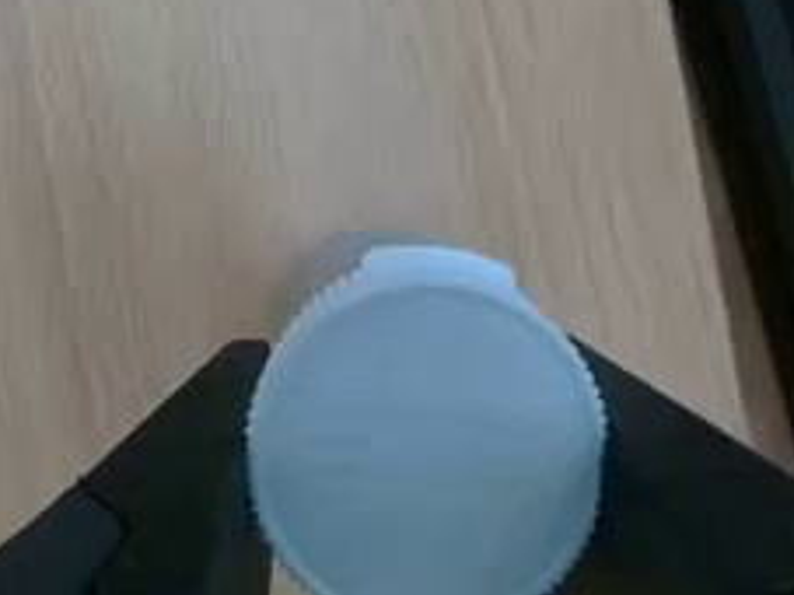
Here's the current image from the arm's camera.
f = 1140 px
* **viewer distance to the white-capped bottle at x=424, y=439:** 8.4 cm
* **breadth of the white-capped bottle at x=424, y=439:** 2.7 cm
